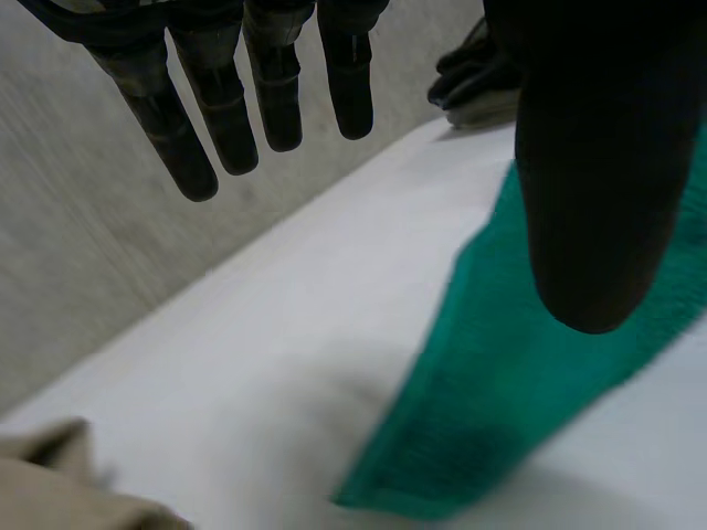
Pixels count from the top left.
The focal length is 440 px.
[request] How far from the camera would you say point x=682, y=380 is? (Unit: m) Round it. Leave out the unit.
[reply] 0.17
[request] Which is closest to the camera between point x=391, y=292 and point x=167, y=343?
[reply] point x=391, y=292
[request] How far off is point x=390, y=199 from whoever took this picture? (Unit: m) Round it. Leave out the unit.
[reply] 0.52
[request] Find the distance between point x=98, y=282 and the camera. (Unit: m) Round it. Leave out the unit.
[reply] 0.57
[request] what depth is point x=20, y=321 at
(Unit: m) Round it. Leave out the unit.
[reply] 0.52
